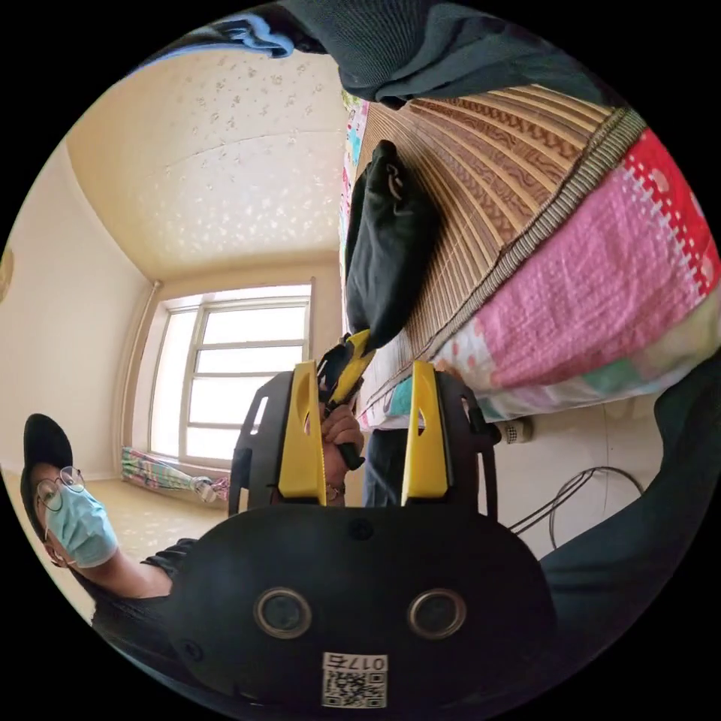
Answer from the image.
Q1. Is point <318, 185> more in the foreground than point <264, 307>?
1: Yes
2: No
A1. 1

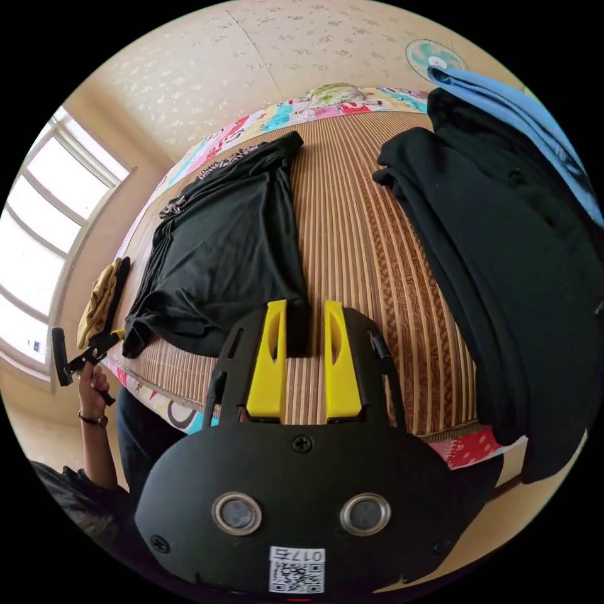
Q2. Is point <170, 182> more in the foreground than point <294, 290>?
1: Yes
2: No
A2. 2

